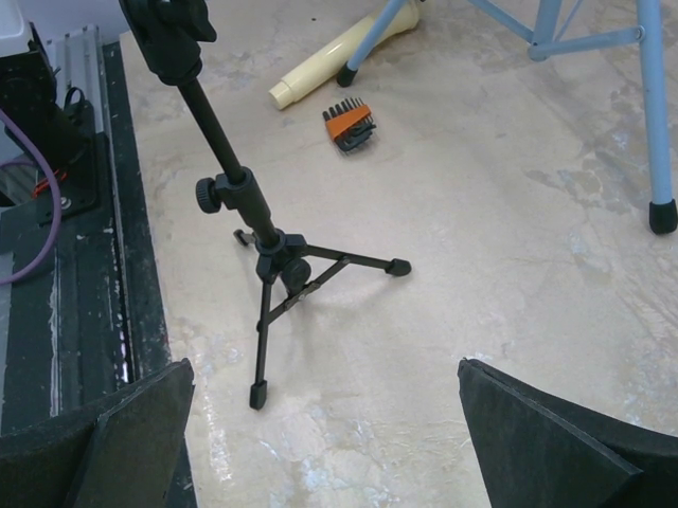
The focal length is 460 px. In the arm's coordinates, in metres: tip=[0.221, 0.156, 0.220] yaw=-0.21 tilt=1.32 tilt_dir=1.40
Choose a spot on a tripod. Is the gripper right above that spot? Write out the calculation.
Tripod: at (170, 21)
Spot straight below the gripper: (379, 475)
Gap right in the picture ≈ -0.050 m
Gap up in the picture ≈ 0.126 m
Picture right, in the arm's axes = (cos(yaw), sin(yaw)) = (cos(-0.21), sin(-0.21)) = (0.978, -0.208)
Picture up, in the arm's axes = (-sin(yaw), cos(yaw)) = (0.208, 0.978)
Move = gap right * picture right + gap up * picture up = -0.050 * (0.978, -0.208) + 0.126 * (0.208, 0.978) = (-0.023, 0.134) m
Goal = tip + move = (0.221, 0.156) + (-0.023, 0.134) = (0.198, 0.290) m
Distance to move = sqrt((-0.023)^2 + 0.134^2) = 0.136 m
Lined up (within 0.02 m)? 0.136 >= 0.02, so no
